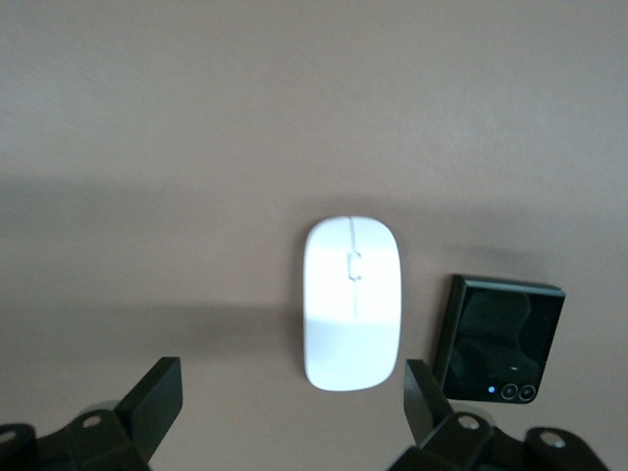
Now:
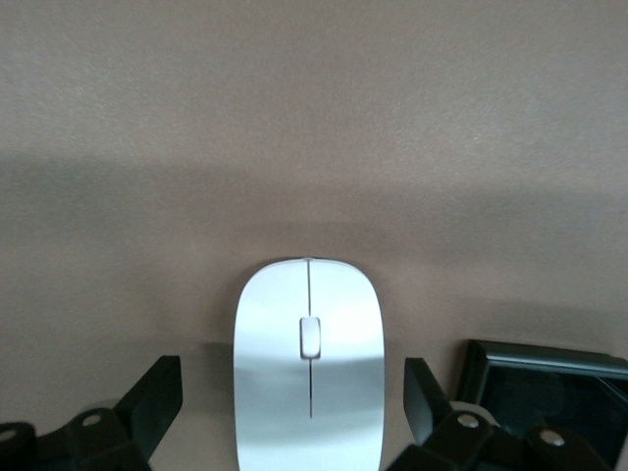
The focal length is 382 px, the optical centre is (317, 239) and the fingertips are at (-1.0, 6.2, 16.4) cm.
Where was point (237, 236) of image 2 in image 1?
[301, 204]
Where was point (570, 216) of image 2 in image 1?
[517, 190]
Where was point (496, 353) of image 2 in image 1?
[470, 280]
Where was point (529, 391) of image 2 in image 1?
[492, 302]
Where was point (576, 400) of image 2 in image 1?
[523, 308]
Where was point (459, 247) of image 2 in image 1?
[446, 211]
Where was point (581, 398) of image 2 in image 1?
[527, 308]
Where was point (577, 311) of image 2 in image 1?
[523, 254]
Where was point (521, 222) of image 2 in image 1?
[486, 194]
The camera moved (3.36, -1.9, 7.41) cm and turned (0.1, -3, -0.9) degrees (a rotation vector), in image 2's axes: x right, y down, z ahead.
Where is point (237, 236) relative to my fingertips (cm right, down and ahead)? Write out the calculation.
Match in image 1: (301, 204)
Lens distortion: small
With the camera's turn undone = (301, 204) rotated by (-0.1, 3, 0.9) degrees = (322, 205)
Disparity in x = 322 - 237 = 85 px
Pixels from centre = 322 - 317 = 5 px
Depth = (focal length · move right - pixels from centre · move ahead) / disparity = (382 · 3.36 - 5 · 7.41) / 85 = (1283.52 - 37.05) / 85 = 1246.47 / 85 = 14.7 cm
Right of the camera = (x - centre x) · depth / focal length = (237 - 317) · 14.7 / 382 = -3.1 cm
Down from the camera = (y - centre y) · depth / focal length = (236 - 239) · 14.7 / 382 = -0.1 cm
From the fingertips = (right, down, depth) - fingertips = (-3.1, -0.1, 14.7) - (-1.0, 6.2, 16.4) = (-2.1, -6.3, -1.7) cm
Is that point where the fingertips would close? no
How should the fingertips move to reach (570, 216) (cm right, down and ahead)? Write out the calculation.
Match in image 1: (517, 190)
Lens distortion: small
With the camera's turn undone = (517, 190) rotated by (-0.1, 3, 0.9) degrees = (544, 193)
Disparity in x = 544 - 570 = -26 px
Pixels from centre = 544 - 317 = 227 px
Depth = (focal length · move right - pixels from centre · move ahead) / disparity = (382 · 3.36 - 227 · 7.41) / (-26) = (1283.52 - 1682.07) / (-26) = -398.55 / (-26) = 15.3 cm
Right of the camera ≈ 10.3 cm
Down from the camera ≈ -1.0 cm
From the fingertips = (right, down, depth) - fingertips = (10.3, -1.0, 15.3) - (-1.0, 6.2, 16.4) = (11.3, -7.2, -1.1) cm
Is that point where the fingertips would close? no
